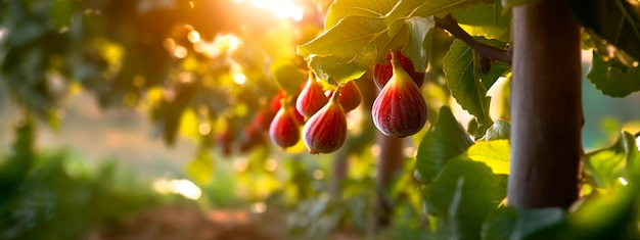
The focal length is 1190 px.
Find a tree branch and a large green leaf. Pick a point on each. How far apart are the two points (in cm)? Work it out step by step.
Tree branch: pixel (471, 41), depth ~ 97.8 cm
Large green leaf: pixel (351, 48), depth ~ 100.3 cm
Difference across the image ~ 9.9 cm
Depth difference = 100.3 - 97.8 = 2.5 cm
Distance = sqrt(difference across the image**2 + depth difference**2) = sqrt(9.9**2 + 2.5**2) = 10.2 cm
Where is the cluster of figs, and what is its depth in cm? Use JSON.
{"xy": [343, 100], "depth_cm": 112.7}
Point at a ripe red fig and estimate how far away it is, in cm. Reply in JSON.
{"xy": [399, 105], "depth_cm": 101.8}
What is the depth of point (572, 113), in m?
0.90
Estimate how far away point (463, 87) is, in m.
1.10
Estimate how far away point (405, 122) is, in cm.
102.7
